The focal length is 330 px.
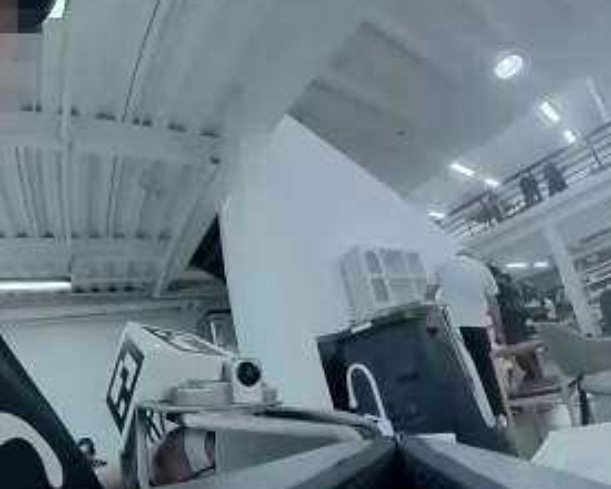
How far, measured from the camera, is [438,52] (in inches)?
204.12

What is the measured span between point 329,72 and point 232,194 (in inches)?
173.48

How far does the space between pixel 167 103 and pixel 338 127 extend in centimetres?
501.1

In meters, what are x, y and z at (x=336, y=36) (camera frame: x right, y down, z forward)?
(0.114, -1.059, 1.592)

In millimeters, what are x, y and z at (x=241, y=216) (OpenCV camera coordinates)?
(-363, -156, 1941)

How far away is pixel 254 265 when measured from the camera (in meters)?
1.82

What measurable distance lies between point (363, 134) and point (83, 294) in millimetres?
5637

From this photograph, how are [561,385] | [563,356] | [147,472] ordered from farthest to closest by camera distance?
[561,385] → [563,356] → [147,472]

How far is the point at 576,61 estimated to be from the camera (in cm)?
481.9

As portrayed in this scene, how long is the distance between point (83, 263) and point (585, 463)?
13.956 feet

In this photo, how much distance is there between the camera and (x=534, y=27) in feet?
14.70

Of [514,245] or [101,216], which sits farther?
[514,245]

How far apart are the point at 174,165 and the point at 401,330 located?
2.11 metres

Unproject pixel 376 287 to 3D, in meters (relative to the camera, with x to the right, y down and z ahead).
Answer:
(0.641, 0.396, 3.004)

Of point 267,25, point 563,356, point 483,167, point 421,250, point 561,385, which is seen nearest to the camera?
point 563,356

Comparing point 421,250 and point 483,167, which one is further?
point 483,167

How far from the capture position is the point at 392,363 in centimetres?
153.5

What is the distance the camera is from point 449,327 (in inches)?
65.96

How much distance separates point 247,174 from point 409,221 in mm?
2859

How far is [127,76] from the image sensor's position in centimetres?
186.0

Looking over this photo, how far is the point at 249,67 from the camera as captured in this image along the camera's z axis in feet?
6.46

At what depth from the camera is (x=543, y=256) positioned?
5.46m

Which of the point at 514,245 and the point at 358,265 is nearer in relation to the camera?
the point at 358,265
